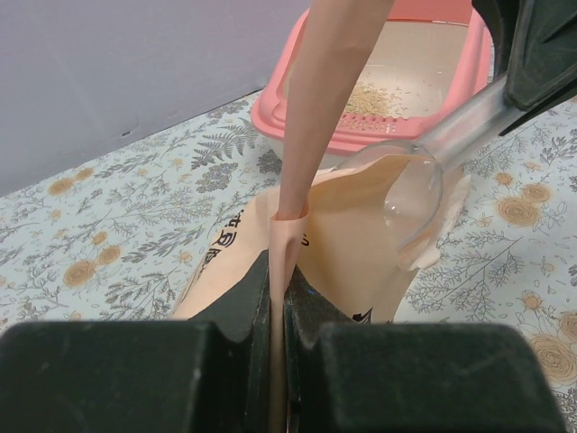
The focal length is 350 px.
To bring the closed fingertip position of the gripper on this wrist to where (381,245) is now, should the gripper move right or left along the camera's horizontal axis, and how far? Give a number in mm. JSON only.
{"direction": "right", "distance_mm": 44}

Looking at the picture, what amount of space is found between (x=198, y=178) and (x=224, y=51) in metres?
0.27

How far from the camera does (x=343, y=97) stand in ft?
0.28

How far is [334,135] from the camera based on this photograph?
1.330ft

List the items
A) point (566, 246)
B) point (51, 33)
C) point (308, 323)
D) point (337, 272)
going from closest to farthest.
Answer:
point (308, 323) → point (337, 272) → point (566, 246) → point (51, 33)

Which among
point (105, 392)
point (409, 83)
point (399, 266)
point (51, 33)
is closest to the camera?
point (105, 392)

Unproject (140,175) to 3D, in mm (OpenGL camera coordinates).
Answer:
(-222, 70, -554)

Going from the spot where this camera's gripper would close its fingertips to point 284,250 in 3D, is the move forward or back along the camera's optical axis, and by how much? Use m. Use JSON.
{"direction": "back", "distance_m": 0.048}

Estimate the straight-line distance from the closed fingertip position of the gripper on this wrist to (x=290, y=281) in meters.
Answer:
0.04

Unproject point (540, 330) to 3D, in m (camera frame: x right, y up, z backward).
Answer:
(0.236, -0.101, -0.318)

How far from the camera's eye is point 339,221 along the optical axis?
0.14 metres

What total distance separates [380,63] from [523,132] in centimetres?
27.7

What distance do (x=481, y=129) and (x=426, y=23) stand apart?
1.618 feet

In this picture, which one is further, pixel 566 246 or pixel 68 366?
pixel 566 246

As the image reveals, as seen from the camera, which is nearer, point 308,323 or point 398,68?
point 308,323

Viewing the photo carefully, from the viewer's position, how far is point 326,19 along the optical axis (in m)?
0.07

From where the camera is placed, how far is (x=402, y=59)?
0.63m

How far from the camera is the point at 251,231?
15.1 cm

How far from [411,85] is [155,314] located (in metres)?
0.54

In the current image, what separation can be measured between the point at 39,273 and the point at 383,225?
0.47 metres

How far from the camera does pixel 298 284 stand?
10.7 cm

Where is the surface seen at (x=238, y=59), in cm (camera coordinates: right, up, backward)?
(-8.0, 30.1, -66.0)

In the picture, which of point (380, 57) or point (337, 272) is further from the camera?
point (380, 57)

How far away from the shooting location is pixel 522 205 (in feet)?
1.35

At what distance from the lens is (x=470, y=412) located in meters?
0.03

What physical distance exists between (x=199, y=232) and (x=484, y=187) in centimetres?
36.5

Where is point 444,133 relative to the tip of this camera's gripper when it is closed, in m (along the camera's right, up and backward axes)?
(0.100, 0.070, -0.063)
